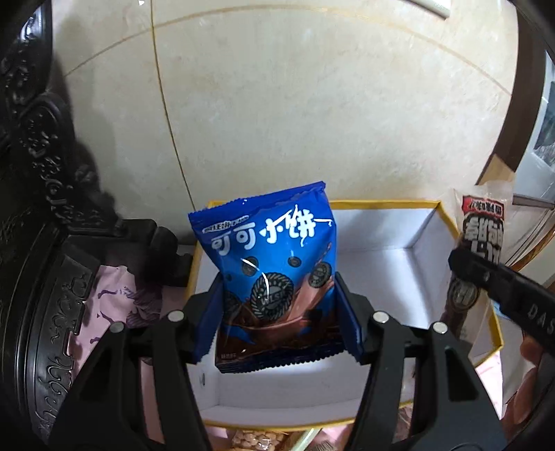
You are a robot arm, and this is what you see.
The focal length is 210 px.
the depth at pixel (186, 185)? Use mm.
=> 262 millimetres.
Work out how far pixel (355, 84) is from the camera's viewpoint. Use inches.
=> 6.7 inches.
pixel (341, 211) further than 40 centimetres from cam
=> No.
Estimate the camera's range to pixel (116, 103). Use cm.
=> 16.5 centimetres.
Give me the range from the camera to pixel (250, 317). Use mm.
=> 96 millimetres.
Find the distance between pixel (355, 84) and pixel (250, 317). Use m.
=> 0.216 metres.
